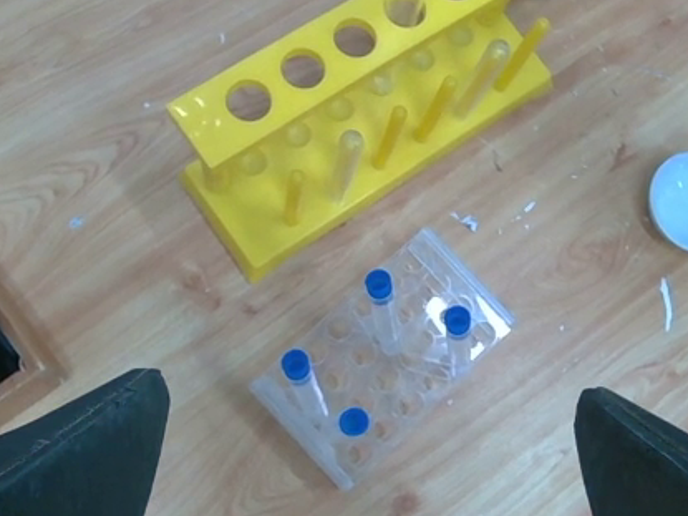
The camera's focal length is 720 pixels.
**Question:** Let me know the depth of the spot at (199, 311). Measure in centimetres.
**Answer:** about 41.1 cm

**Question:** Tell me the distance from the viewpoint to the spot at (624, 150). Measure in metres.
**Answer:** about 0.469 m

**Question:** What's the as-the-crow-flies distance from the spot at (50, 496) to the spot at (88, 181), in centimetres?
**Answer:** about 35.1 cm

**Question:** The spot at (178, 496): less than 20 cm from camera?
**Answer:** no

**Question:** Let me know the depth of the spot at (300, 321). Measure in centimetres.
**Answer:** about 41.7 cm

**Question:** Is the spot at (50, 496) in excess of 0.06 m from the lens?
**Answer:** yes

